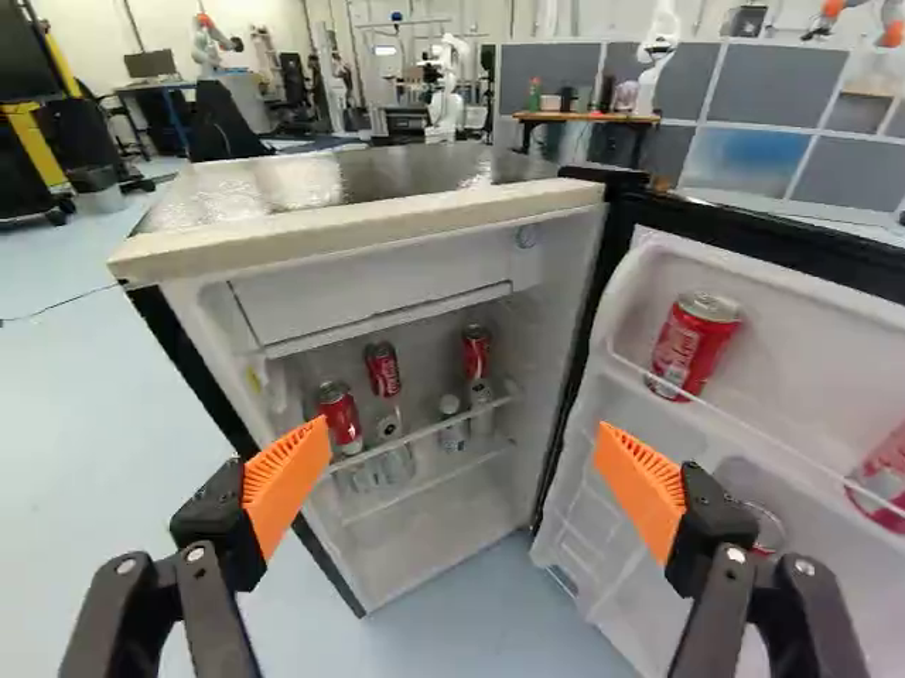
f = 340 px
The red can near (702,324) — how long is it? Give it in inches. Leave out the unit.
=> 4.3
